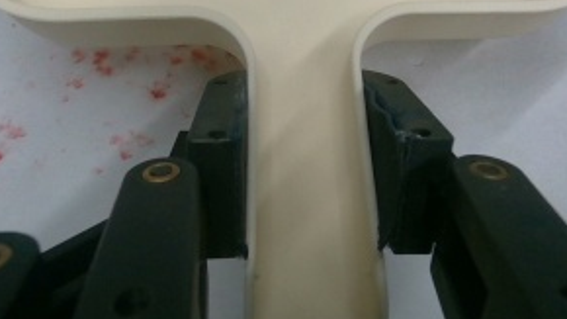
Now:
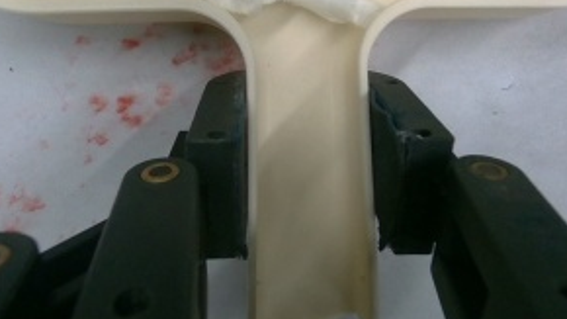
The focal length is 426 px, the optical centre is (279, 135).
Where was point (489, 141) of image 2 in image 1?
hidden
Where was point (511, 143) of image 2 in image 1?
hidden
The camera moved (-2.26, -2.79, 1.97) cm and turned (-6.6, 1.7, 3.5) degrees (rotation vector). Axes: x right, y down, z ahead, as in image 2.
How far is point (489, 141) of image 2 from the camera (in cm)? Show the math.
Same point in image 1: hidden, so can't triangulate
Depth by eye ≈ 11.3 cm
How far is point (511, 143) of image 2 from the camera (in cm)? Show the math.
Same point in image 1: hidden, so can't triangulate
Depth by eye ≈ 11.4 cm
